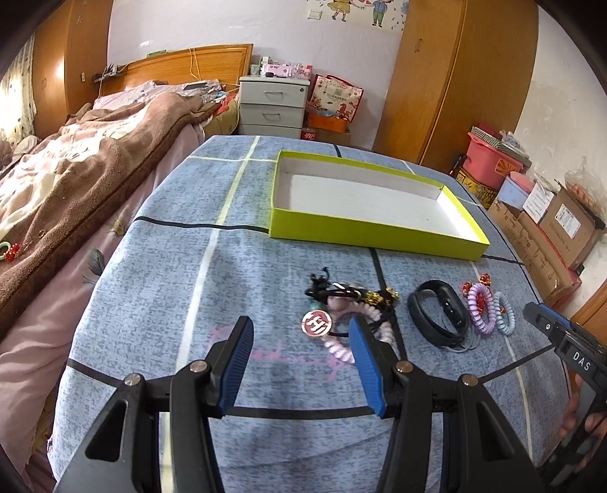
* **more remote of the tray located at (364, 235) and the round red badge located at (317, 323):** tray
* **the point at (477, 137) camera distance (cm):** 76.1
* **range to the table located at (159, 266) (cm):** 17.5
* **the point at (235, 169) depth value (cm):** 30.6
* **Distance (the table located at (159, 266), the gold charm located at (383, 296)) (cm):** 19.0
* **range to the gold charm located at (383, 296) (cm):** 18.1
